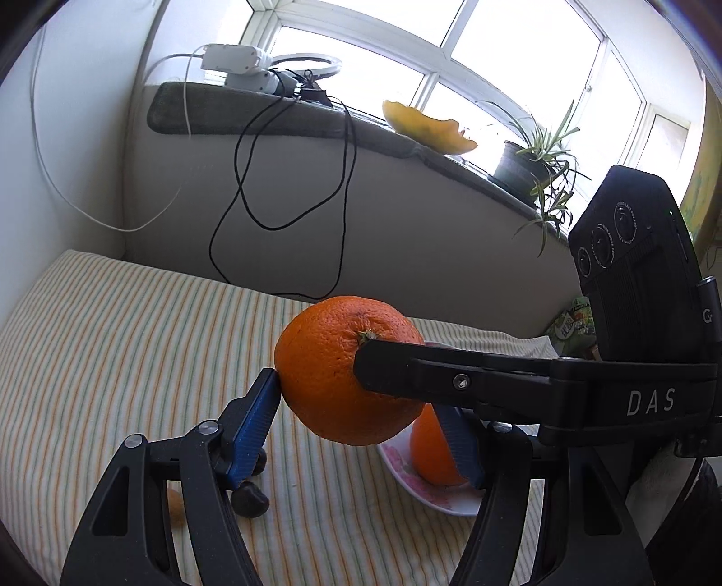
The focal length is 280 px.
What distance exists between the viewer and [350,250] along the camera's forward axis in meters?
0.487

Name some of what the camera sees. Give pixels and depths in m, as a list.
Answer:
- orange (349, 368): 0.100 m

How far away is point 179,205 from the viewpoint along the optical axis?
1.196 ft

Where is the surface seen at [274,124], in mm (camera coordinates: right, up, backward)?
(-112, 243, -316)

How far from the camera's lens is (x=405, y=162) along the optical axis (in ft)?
1.285

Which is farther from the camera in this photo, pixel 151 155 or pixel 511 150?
pixel 511 150

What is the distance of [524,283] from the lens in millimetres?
620

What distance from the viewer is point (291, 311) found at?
0.285m

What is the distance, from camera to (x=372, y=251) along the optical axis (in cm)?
49.6

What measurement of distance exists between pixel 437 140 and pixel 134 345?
483 mm

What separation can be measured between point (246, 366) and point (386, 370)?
0.164 m

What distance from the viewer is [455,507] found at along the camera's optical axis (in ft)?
0.488

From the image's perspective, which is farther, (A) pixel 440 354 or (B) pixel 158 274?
(B) pixel 158 274

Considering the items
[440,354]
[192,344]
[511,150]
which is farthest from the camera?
[511,150]

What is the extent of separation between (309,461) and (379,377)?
132mm

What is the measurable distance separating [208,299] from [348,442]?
21.0 centimetres

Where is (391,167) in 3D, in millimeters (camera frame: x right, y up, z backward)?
(55, 207, -394)

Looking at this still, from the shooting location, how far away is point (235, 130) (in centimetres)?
30.9
